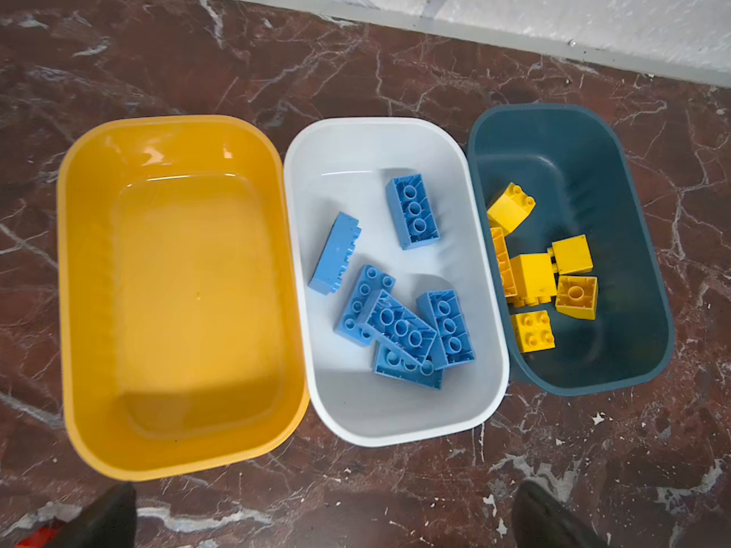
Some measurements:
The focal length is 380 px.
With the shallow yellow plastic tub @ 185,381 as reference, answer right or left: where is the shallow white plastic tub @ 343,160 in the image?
Right.
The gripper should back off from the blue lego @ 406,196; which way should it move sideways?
Left.
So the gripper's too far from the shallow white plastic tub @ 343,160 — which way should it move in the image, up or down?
Up.
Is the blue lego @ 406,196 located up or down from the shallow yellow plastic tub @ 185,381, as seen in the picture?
Up.
